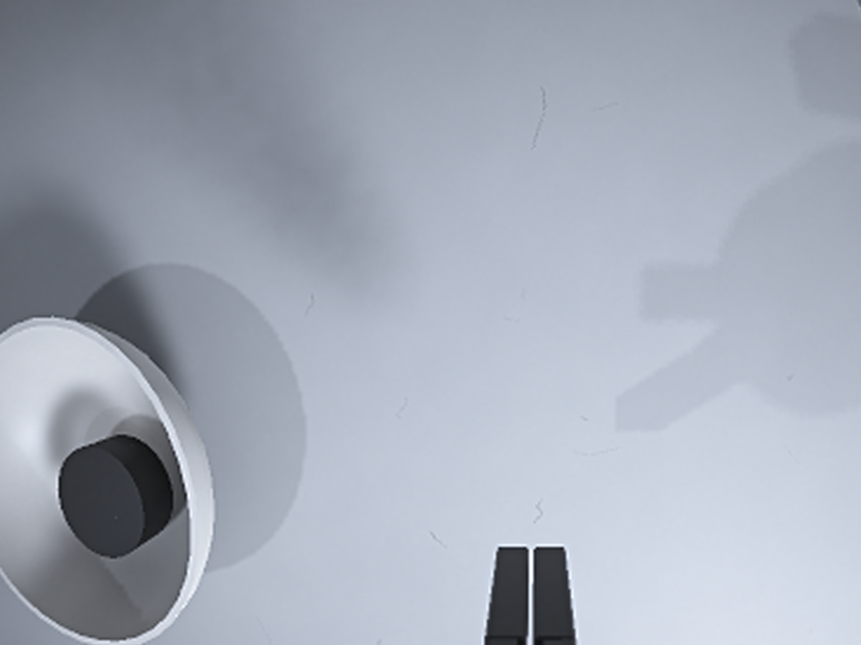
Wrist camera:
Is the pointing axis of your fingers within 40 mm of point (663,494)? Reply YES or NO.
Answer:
NO
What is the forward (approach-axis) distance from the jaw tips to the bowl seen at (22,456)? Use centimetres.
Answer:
about 4.8 cm
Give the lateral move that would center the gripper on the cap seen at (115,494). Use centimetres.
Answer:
left by 15.9 cm
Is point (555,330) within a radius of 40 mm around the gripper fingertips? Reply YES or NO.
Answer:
NO
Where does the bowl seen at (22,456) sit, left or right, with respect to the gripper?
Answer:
left
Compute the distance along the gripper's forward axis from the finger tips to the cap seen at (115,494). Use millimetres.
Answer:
about 42 mm
